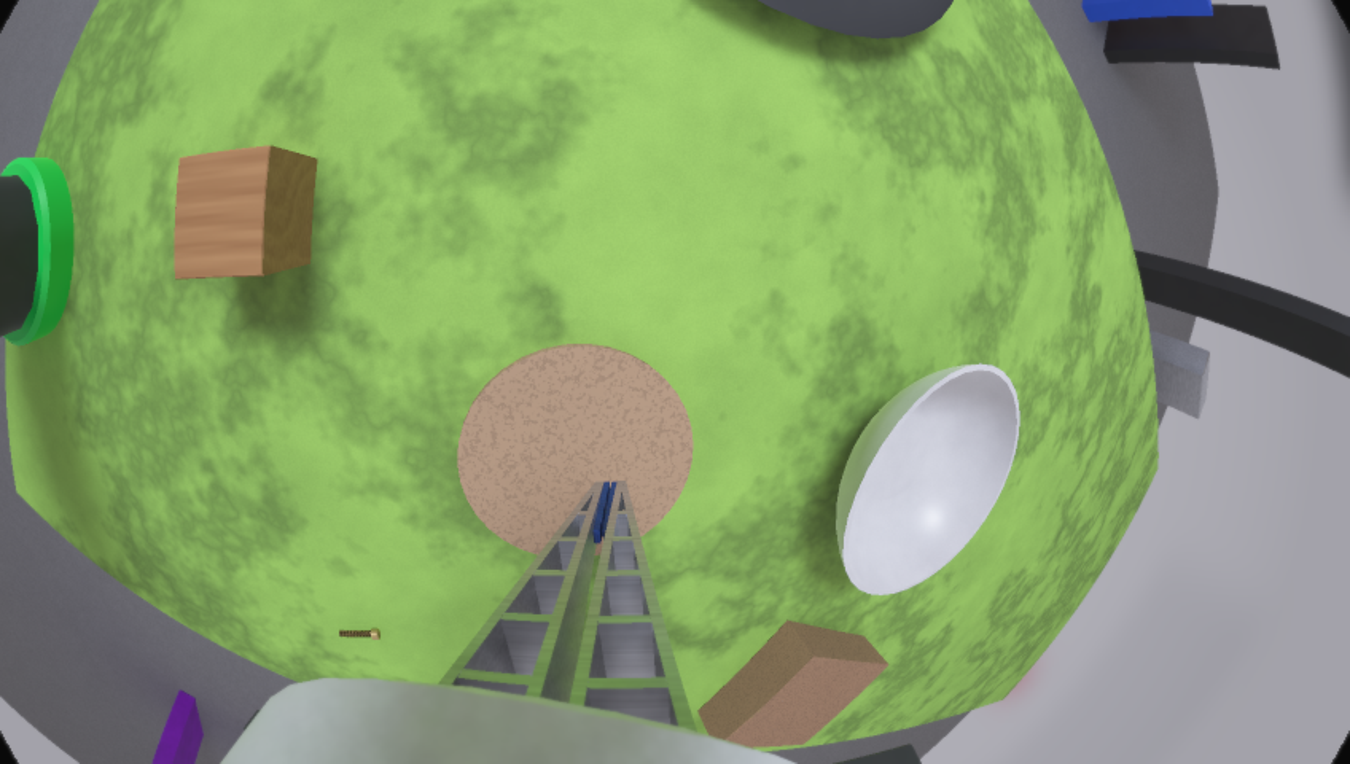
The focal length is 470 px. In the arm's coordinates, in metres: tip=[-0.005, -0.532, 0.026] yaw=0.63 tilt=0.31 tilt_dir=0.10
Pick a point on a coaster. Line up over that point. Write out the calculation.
Coaster: at (572, 441)
Where the gripper would land: (599, 455)
Error right in the picture: about -0.010 m
Error up in the picture: about 0.008 m
Picture right, in the arm's axes = (cos(yaw), sin(yaw)) = (cos(0.63), sin(0.63)) = (0.808, 0.589)
Picture up, in the arm's axes = (-sin(yaw), cos(yaw)) = (-0.589, 0.808)
Move = error right * picture right + error up * picture up = -0.010 * (0.808, 0.589) + 0.008 * (-0.589, 0.808) = (-0.013, 0.001) m
Target = tip + move = (-0.005, -0.532) + (-0.013, 0.001) = (-0.018, -0.531) m
Distance to move = sqrt((-0.013)^2 + 0.001^2) = 0.013 m
Lined up before the move (within 0.02 m)? 0.013 < 0.02, so yes
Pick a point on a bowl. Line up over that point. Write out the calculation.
Bowl: at (925, 476)
Where the gripper would land: (599, 455)
Error right in the picture: about 0.199 m
Error up in the picture: about -0.058 m
Picture right, in the arm's axes = (cos(yaw), sin(yaw)) = (cos(0.63), sin(0.63)) = (0.808, 0.589)
Picture up, in the arm's axes = (-sin(yaw), cos(yaw)) = (-0.589, 0.808)
Move = error right * picture right + error up * picture up = 0.199 * (0.808, 0.589) + (-0.058) * (-0.589, 0.808) = (0.195, 0.070) m
Target = tip + move = (-0.005, -0.532) + (0.195, 0.070) = (0.190, -0.462) m
Distance to move = sqrt(0.195^2 + 0.070^2) = 0.207 m
Lined up before the move (within 0.02 m)? 0.207 >= 0.02, so no
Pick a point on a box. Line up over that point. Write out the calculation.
Box: at (792, 686)
Where the gripper would land: (599, 455)
Error right in the picture: about 0.096 m
Error up in the picture: about -0.174 m
Picture right, in the arm's axes = (cos(yaw), sin(yaw)) = (cos(0.63), sin(0.63)) = (0.808, 0.589)
Picture up, in the arm's axes = (-sin(yaw), cos(yaw)) = (-0.589, 0.808)
Move = error right * picture right + error up * picture up = 0.096 * (0.808, 0.589) + (-0.174) * (-0.589, 0.808) = (0.180, -0.084) m
Target = tip + move = (-0.005, -0.532) + (0.180, -0.084) = (0.175, -0.616) m
Distance to move = sqrt(0.180^2 + (-0.084)^2) = 0.199 m
Lined up before the move (within 0.02 m)? 0.199 >= 0.02, so no
